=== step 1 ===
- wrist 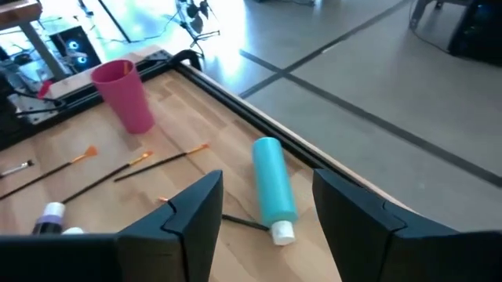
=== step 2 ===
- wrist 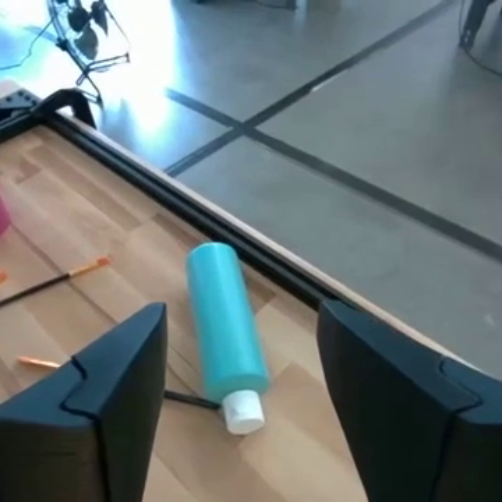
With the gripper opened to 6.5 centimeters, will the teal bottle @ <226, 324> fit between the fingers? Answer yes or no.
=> Yes
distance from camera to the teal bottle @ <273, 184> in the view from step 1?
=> The estimated depth of the teal bottle @ <273, 184> in the view from step 1 from the camera is 35.3 centimeters.
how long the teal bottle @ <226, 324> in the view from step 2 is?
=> The overall length of the teal bottle @ <226, 324> in the view from step 2 works out to 16.3 centimeters.
